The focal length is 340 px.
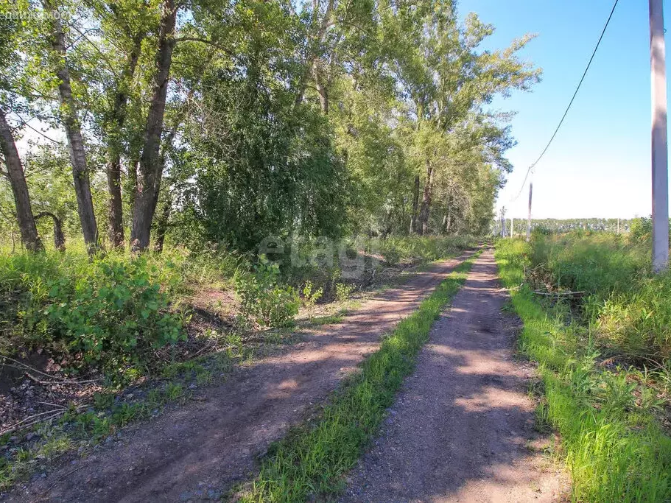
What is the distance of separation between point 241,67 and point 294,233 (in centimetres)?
485

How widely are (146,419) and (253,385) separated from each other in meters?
1.22

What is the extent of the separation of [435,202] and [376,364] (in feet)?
116

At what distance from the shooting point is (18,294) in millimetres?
4312

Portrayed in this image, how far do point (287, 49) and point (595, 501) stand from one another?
1093 centimetres

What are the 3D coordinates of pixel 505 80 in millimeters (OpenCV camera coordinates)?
(12220, -12333, 25472)

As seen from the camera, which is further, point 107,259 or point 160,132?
point 160,132

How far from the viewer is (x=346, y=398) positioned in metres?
3.85

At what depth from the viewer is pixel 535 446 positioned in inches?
126

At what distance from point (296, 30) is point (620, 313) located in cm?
1028

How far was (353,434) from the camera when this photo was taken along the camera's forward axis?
3.20m

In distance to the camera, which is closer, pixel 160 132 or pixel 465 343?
pixel 465 343

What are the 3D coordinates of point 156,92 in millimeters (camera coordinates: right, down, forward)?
(-4380, -3885, 8231)

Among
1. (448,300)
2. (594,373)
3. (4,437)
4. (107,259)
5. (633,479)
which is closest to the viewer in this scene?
(633,479)

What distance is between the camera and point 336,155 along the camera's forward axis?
12178mm

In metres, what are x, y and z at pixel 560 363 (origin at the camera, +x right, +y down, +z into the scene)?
(3.01, 1.50, 4.76)

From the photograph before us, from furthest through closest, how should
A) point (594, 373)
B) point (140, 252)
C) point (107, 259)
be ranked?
1. point (140, 252)
2. point (107, 259)
3. point (594, 373)

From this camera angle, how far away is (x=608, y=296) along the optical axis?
6.79 m

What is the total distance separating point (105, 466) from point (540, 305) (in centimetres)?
835

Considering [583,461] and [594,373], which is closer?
[583,461]

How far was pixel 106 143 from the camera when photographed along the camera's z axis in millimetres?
7440

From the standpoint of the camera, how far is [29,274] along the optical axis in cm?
449

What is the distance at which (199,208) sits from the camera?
9.55 metres
